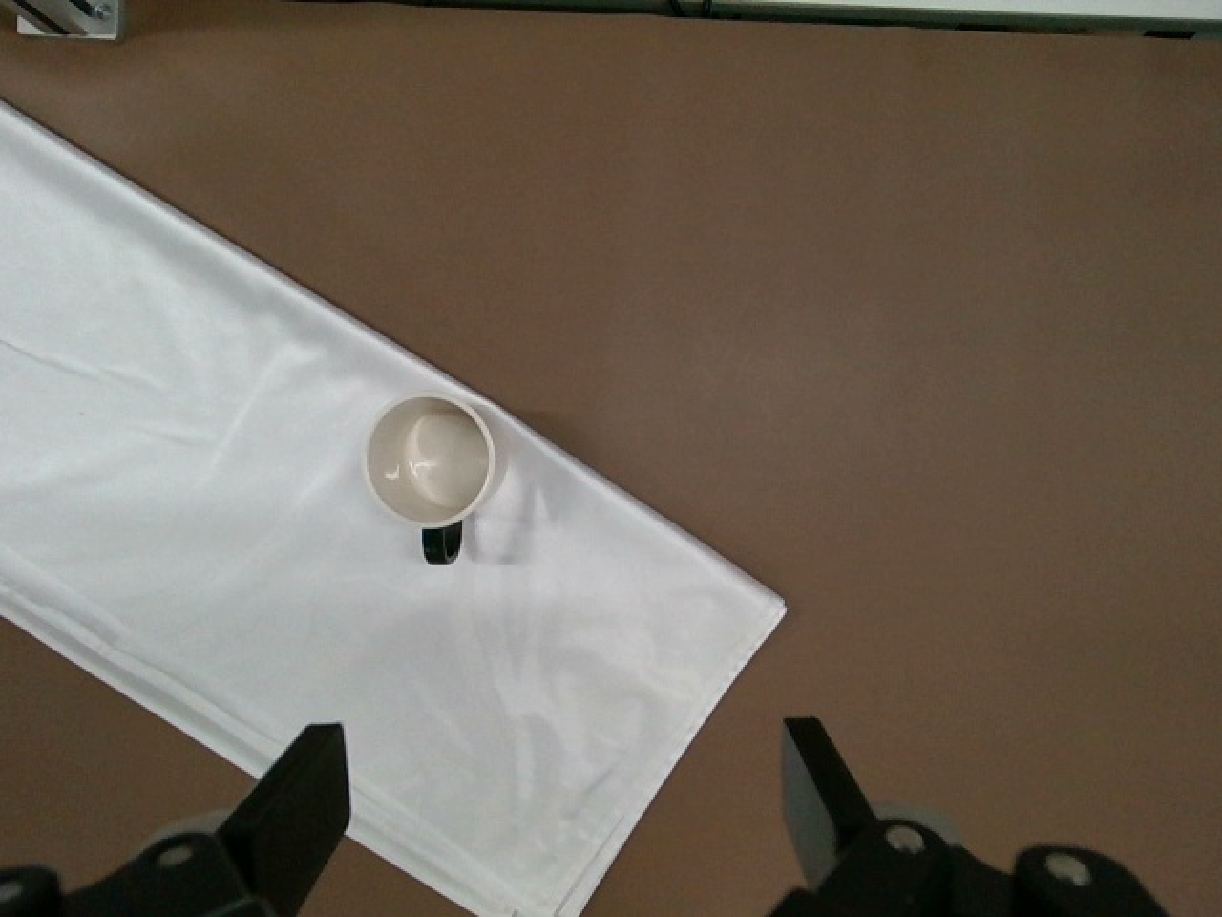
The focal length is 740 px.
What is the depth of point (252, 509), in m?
0.599
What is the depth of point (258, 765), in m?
0.599
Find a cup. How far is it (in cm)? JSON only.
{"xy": [430, 453], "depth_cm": 59.5}
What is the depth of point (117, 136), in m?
0.596
